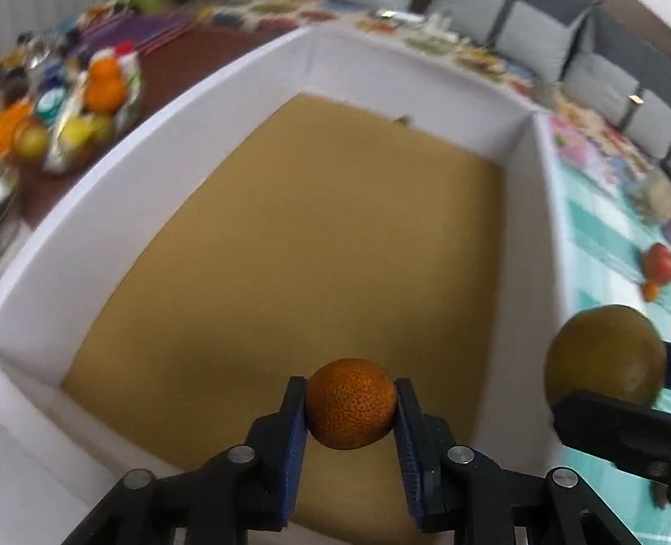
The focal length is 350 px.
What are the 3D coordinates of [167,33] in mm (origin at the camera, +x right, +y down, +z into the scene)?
(-438, -630, 681)

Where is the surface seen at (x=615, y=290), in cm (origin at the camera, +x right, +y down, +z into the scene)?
(35.5, 1.6, 34.2)

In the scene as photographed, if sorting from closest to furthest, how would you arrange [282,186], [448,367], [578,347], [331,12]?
[578,347], [448,367], [282,186], [331,12]

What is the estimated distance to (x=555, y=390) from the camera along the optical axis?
0.092 meters

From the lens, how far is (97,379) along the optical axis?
0.643ft

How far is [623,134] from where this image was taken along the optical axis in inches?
37.14

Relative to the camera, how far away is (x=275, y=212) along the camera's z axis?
0.987ft

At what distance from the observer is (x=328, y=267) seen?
0.279 m

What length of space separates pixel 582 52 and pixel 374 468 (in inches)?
58.30

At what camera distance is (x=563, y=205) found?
0.773ft

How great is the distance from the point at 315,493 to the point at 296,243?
189 mm

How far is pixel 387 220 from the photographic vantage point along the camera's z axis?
318 millimetres

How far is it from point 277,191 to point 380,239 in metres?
0.103

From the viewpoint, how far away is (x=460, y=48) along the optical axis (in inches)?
37.04

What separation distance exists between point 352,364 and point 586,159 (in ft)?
1.893

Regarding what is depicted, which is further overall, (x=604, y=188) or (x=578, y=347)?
(x=604, y=188)

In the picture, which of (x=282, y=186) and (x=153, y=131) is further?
(x=282, y=186)

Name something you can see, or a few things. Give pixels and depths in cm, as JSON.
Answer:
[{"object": "white-walled box", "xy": [261, 65], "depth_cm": 29.7}, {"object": "small orange fruit", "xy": [351, 402], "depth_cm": 10.0}]
